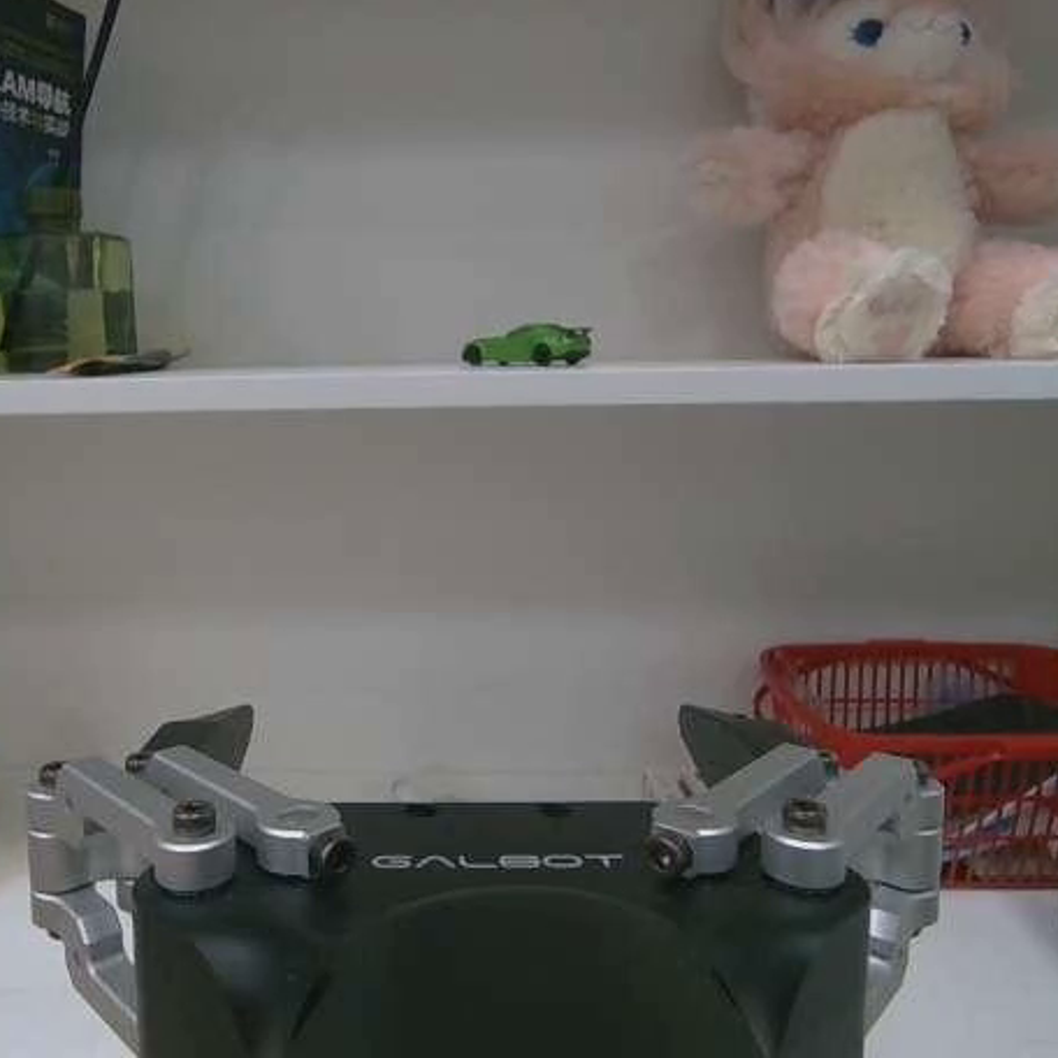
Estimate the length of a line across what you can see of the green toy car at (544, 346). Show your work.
Real span ≈ 7.8 cm
Edges: (465, 346), (590, 346)
Span in the image = 590 − 465 = 125 px
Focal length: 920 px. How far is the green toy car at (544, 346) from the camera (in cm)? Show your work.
Distance = focal length × real span / span in the image = 920 × 7.8 / 125 = 57.4 cm
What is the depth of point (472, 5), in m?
0.654
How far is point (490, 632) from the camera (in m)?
0.746
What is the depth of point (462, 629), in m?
0.747
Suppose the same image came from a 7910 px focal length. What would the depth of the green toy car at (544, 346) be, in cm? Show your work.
Distance = focal length × real span / span in the image = 7910 × 7.8 / 125 = 493.6 cm
